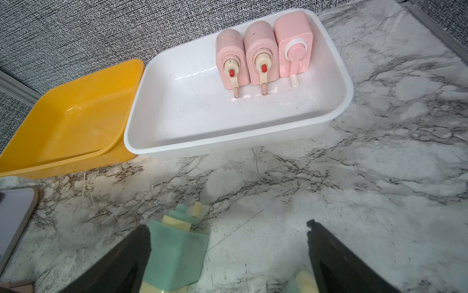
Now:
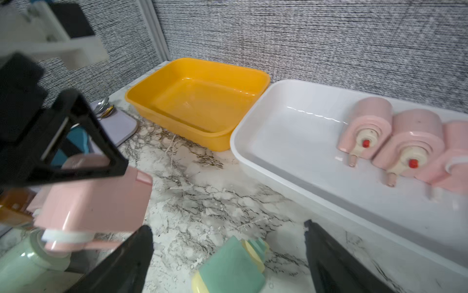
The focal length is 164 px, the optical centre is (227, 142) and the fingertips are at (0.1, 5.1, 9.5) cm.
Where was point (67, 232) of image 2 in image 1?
out of view
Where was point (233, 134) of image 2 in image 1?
[125, 135]
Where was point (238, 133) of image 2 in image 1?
[130, 131]
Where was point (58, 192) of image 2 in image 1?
out of view
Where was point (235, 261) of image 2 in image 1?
[155, 238]
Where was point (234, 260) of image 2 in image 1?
[154, 238]
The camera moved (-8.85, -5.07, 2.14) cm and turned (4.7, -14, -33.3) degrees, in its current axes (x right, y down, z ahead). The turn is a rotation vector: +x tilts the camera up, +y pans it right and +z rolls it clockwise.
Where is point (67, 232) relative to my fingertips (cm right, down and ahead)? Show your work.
Same point in image 1: out of view, so can't triangulate
Estimated depth ≈ 12.9 cm
Right of the camera ≈ -12.7 cm
Down from the camera ≈ 6.7 cm
Offset = (right, down, depth) - fingertips = (-12.7, 6.7, 12.9) - (0.1, 5.1, 9.5) = (-12.8, 1.6, 3.4) cm
Would the fingertips close on that exact spot? no
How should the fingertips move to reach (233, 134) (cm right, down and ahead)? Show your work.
Same point in image 1: (125, 135)
Lens distortion: small
Corrected for the turn = (125, 135) rotated by (-4.7, 14, 33.3) degrees = (187, 110)
Parallax in x = 187 - 233 = -46 px
Pixels from centre = 187 - 227 = -40 px
Depth = (focal length · move right - pixels from centre · move ahead) / parallax = (164 · (-8.85) - (-40) · 2.14) / (-46) = (-1451.4 - (-85.6)) / (-46) = -1365.8 / (-46) = 29.7 cm
Right of the camera = (x - centre x) · depth / focal length = (233 - 227) · 29.7 / 164 = 1.1 cm
Down from the camera = (y - centre y) · depth / focal length = (134 - 142) · 29.7 / 164 = -1.4 cm
Offset = (right, down, depth) - fingertips = (1.1, -1.4, 29.7) - (0.1, 5.1, 9.5) = (1.0, -6.5, 20.2) cm
Would the fingertips close on that exact spot? no
